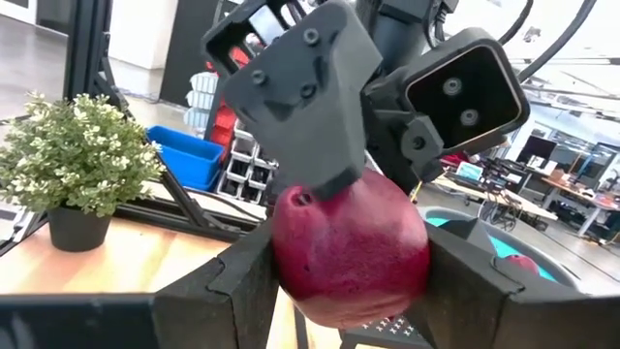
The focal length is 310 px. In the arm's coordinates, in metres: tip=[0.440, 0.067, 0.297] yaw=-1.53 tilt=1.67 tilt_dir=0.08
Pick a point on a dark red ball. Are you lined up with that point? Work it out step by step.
Dark red ball: at (354, 246)
Going straight down, the gripper lands: below the image
Offset right in the image ≈ -0.001 m
Offset up in the image ≈ -0.029 m (measured parallel to the ground, though from here the point appears above the landing spot)
Image right, in the arm's axes = (cos(yaw), sin(yaw)) = (cos(-1.53), sin(-1.53)) = (0.041, -0.999)
Image up, in the arm's axes = (-sin(yaw), cos(yaw)) = (0.999, 0.041)
Move = offset right * image right + offset up * image up = -0.001 * (0.041, -0.999) + (-0.029) * (0.999, 0.041) = (-0.029, 0.000) m
Target = tip + move = (0.440, 0.067) + (-0.029, 0.000) = (0.411, 0.067) m
Distance to move = sqrt((-0.029)^2 + 0.000^2) = 0.029 m
Lined up (within 0.02 m)? 0.029 >= 0.02, so no
